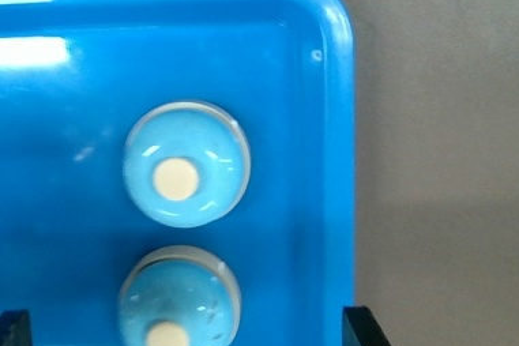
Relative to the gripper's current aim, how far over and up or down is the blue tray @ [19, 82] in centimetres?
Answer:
left 9.7, up 6.9
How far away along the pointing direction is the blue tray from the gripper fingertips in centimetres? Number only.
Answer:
13.0
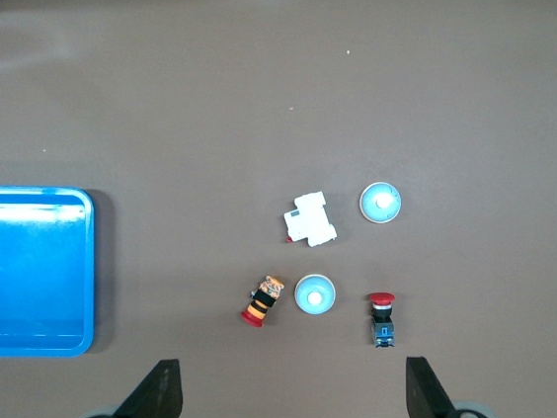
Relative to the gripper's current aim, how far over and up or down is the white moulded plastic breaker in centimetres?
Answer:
right 0.0, up 1.7
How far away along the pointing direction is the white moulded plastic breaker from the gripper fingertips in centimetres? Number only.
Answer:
42.0
